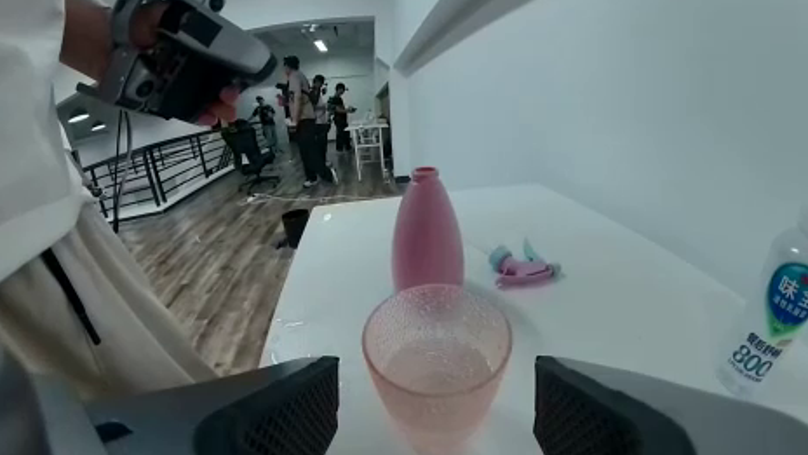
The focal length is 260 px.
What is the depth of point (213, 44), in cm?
13.3
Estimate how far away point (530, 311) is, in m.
0.28
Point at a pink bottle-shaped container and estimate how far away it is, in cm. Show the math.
Location: (427, 234)
Edges: (394, 229), (456, 224)
Apparent span = √((456 − 394)² + (229 − 224)²) = 62 px
True span ≈ 6.3 cm
Depth = focal length × true span / apparent span = 260 × 6.3 / 62 = 26.4 cm
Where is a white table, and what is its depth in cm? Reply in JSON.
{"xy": [643, 297], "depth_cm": 27.9}
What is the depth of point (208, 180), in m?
3.80
